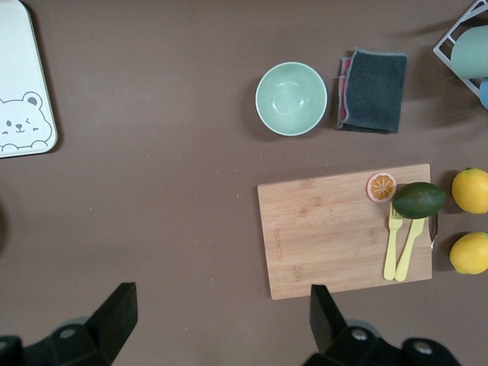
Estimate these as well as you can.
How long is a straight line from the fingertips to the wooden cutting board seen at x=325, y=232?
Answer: approx. 17.4 inches
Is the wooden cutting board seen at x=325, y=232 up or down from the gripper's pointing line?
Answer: down
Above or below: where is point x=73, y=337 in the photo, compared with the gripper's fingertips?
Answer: below
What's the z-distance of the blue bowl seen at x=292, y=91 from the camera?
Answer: approx. 20.7 inches
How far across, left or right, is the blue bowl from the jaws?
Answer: right: 3.8 inches
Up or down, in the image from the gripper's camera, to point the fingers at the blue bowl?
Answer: up
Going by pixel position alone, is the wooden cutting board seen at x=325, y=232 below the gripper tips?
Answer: no
